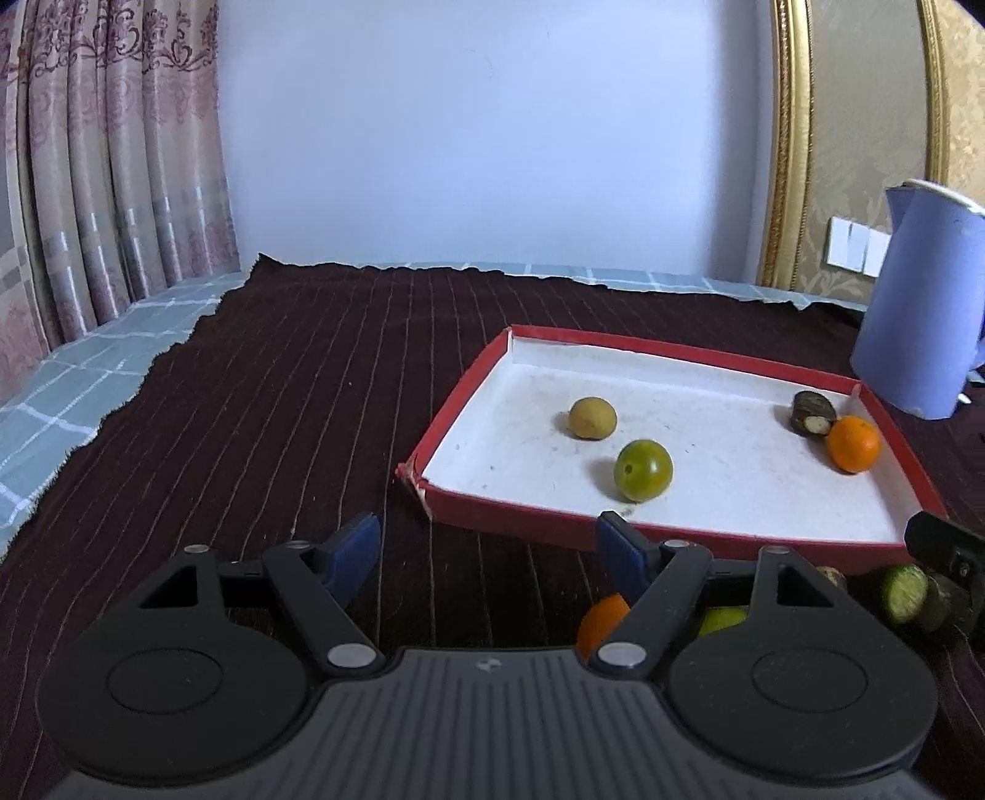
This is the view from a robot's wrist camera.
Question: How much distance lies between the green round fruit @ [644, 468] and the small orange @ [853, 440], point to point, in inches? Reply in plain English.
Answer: The Euclidean distance from the green round fruit @ [644, 468] to the small orange @ [853, 440] measures 6.6 inches.

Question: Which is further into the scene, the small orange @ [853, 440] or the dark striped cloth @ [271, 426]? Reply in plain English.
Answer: Between the small orange @ [853, 440] and the dark striped cloth @ [271, 426], the more distant from the lens is the dark striped cloth.

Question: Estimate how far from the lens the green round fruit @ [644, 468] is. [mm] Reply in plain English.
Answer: The estimated depth of the green round fruit @ [644, 468] from the camera is 234 millimeters.

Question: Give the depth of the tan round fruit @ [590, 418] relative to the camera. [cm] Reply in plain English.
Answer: From the viewpoint of this photo, the tan round fruit @ [590, 418] is 28.3 centimeters away.

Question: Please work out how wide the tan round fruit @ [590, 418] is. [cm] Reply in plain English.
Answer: The width of the tan round fruit @ [590, 418] is 3.2 centimeters.

